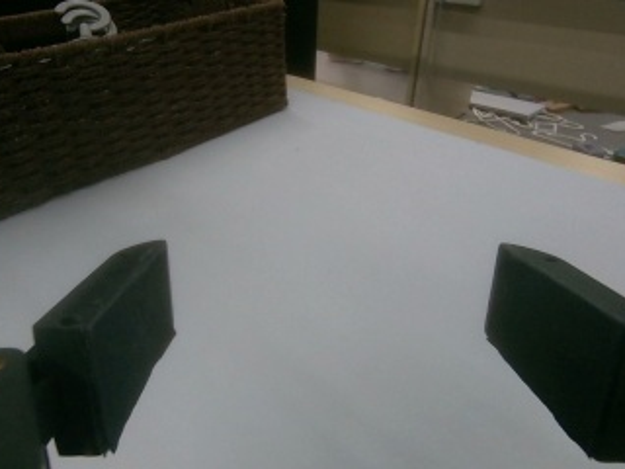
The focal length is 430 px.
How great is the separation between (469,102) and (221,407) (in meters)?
2.38

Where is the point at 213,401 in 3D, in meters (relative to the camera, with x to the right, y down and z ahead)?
(-0.051, 0.086, 0.217)

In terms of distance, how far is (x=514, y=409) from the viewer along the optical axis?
0.22 meters

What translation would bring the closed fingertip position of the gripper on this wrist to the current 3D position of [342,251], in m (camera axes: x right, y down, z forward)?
(0.019, 0.006, 0.202)

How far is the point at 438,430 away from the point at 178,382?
13.5 centimetres

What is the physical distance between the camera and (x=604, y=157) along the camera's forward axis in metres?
1.80

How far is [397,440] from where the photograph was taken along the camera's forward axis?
0.665ft

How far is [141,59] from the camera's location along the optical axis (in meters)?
0.38

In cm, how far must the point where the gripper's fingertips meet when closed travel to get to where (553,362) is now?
5.5

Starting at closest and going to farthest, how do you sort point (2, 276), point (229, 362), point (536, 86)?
1. point (229, 362)
2. point (2, 276)
3. point (536, 86)

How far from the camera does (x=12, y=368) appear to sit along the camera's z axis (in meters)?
0.06

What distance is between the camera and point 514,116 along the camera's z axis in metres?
2.19

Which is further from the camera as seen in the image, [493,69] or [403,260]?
[493,69]

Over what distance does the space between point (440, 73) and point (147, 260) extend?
72.12 inches

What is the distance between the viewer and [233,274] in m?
0.29

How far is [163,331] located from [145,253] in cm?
1.8

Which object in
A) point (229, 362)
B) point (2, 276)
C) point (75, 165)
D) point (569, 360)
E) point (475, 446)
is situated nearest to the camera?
point (569, 360)

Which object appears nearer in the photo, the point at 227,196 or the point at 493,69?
the point at 227,196

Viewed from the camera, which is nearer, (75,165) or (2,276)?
(2,276)

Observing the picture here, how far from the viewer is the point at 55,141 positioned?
34.8cm

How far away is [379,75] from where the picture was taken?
212.6 centimetres

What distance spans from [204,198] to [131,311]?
0.30 metres

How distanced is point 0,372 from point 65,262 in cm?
27.7

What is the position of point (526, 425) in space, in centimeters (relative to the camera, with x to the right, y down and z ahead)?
(10.4, 9.3, 21.1)

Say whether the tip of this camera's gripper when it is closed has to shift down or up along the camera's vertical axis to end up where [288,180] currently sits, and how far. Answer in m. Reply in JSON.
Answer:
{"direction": "up", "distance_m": 0.057}

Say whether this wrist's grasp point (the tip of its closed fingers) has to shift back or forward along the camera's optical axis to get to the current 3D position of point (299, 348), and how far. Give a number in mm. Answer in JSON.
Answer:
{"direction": "forward", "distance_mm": 132}

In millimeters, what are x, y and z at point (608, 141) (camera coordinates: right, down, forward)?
(1305, -411, 1937)
